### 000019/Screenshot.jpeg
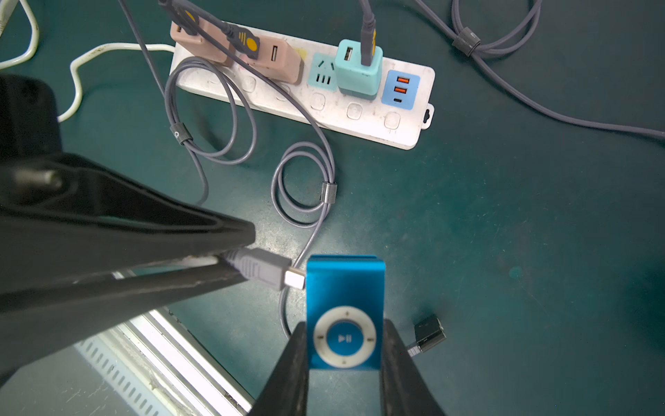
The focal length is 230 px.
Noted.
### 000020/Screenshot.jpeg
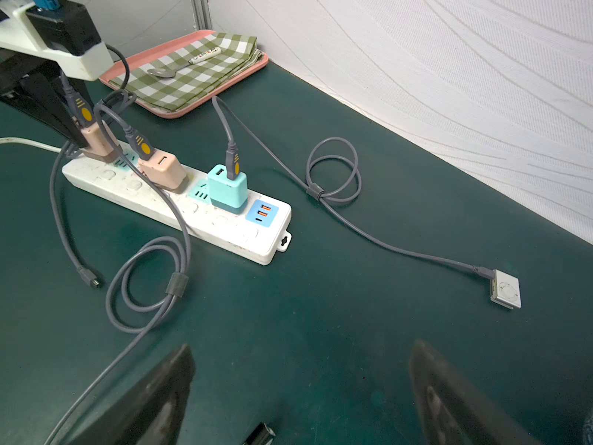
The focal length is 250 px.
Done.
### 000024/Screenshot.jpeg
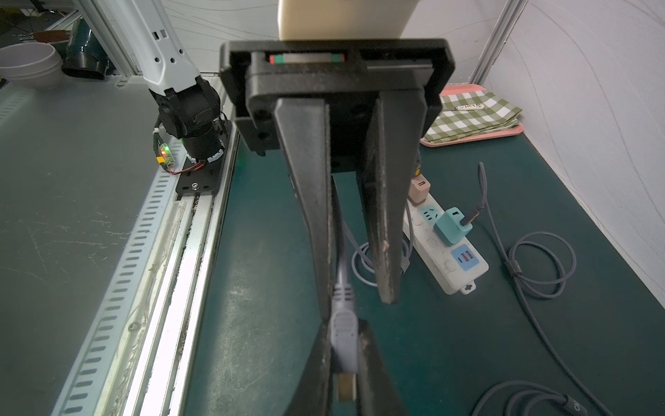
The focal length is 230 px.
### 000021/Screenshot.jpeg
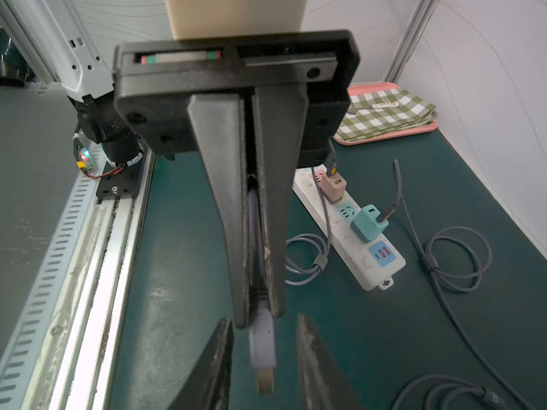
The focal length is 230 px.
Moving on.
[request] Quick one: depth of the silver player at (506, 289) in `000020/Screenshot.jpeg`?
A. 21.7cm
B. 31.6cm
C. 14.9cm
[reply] B
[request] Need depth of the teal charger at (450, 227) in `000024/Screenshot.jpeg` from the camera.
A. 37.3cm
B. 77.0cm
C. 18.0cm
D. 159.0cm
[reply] A
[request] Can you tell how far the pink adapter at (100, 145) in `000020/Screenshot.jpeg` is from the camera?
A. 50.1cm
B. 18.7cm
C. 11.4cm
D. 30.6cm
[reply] D
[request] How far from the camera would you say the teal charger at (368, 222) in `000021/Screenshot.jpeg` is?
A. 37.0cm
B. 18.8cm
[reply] A
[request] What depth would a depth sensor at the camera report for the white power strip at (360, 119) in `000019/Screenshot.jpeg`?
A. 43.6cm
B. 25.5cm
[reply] B
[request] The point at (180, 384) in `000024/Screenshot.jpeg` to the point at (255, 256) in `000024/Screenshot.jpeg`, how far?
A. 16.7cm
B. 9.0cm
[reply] A
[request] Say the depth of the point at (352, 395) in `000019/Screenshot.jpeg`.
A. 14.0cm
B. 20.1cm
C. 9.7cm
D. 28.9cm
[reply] D
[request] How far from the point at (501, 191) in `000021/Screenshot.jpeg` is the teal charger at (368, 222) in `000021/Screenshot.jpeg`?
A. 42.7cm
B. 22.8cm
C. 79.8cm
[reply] A
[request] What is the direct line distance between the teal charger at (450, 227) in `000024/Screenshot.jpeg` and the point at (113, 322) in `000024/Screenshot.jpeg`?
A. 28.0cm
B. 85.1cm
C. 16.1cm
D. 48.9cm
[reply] D
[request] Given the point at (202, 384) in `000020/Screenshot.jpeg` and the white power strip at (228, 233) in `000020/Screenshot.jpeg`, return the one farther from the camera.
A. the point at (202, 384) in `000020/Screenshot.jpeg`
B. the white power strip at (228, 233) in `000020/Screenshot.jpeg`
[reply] B
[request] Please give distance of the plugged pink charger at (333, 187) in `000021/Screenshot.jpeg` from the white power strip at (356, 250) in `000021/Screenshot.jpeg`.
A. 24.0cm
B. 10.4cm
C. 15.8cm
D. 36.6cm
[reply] B
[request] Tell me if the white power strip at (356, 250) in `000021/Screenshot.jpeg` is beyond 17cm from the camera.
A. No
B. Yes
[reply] B
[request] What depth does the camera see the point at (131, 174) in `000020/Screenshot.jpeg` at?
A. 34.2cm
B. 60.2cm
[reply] A
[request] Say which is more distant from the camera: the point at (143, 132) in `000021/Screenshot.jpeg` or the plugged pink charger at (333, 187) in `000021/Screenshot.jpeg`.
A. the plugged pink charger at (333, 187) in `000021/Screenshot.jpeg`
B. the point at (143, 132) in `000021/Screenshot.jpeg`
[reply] A
